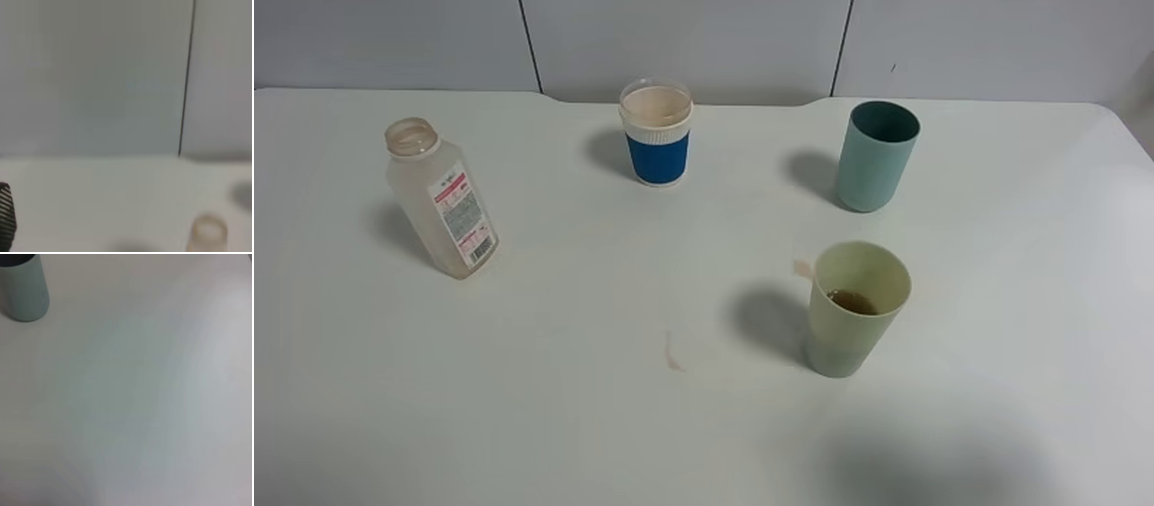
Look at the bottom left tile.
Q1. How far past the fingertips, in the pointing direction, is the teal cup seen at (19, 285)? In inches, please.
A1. 12.7 inches more.

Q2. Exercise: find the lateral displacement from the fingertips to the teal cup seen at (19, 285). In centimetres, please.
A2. Should be 12.8 centimetres to the left.

